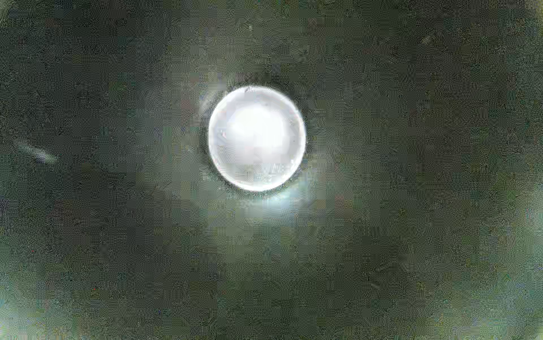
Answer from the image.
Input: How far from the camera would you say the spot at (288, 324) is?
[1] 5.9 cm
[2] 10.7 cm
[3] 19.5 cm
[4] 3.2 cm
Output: 1
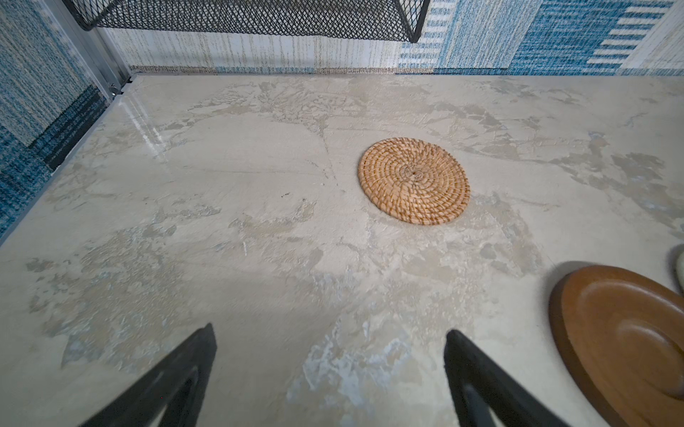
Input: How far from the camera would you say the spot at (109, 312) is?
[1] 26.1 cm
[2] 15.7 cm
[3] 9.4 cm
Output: 2
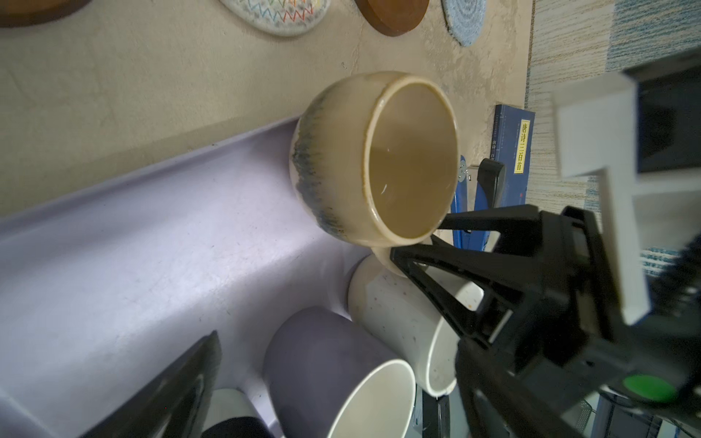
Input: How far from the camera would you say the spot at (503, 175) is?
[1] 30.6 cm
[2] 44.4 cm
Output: 1
